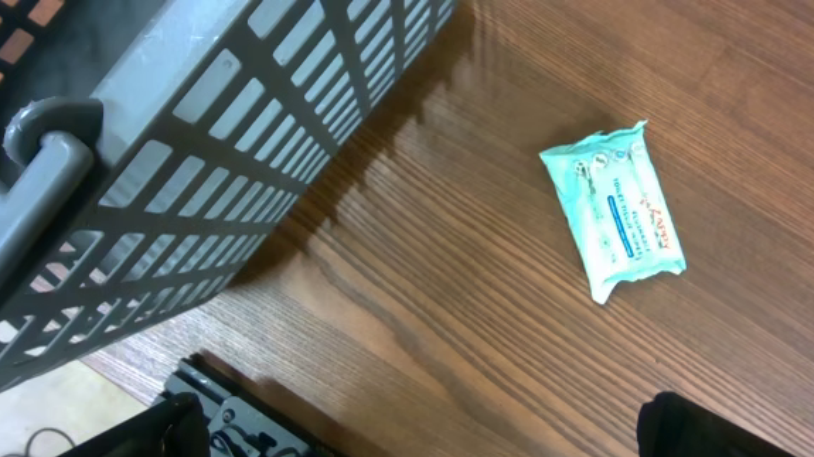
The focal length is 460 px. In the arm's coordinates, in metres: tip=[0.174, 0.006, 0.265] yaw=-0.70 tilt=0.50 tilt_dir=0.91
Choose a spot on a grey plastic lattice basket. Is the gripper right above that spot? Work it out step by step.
Grey plastic lattice basket: at (232, 85)
Spot straight below the gripper: (434, 311)
Gap right in the picture ≈ -0.067 m
Gap up in the picture ≈ 0.093 m
Picture right, in the arm's axes = (cos(yaw), sin(yaw)) = (cos(-0.70), sin(-0.70)) = (0.765, -0.644)
Picture up, in the arm's axes = (-sin(yaw), cos(yaw)) = (0.644, 0.765)
Move = gap right · picture right + gap up · picture up = -0.067 · (0.765, -0.644) + 0.093 · (0.644, 0.765) = (0.009, 0.114) m
New position = tip + move = (0.174, 0.006) + (0.009, 0.114) = (0.183, 0.120) m
Length of the move = √(0.009² + 0.114²) = 0.114 m
Lined up (within 0.02 m)? 0.114 ≥ 0.02, so no
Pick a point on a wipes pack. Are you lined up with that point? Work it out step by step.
Wipes pack: at (600, 169)
Spot straight below the gripper: (434, 311)
Gap right in the picture ≈ 0.125 m
Gap up in the picture ≈ 0.111 m
Picture right, in the arm's axes = (cos(yaw), sin(yaw)) = (cos(-0.70), sin(-0.70)) = (0.765, -0.644)
Picture up, in the arm's axes = (-sin(yaw), cos(yaw)) = (0.644, 0.765)
Move = gap right · picture right + gap up · picture up = 0.125 · (0.765, -0.644) + 0.111 · (0.644, 0.765) = (0.167, 0.004) m
New position = tip + move = (0.174, 0.006) + (0.167, 0.004) = (0.341, 0.010) m
Length of the move = √(0.167² + 0.004²) = 0.167 m
Lined up (within 0.02 m)? 0.167 ≥ 0.02, so no
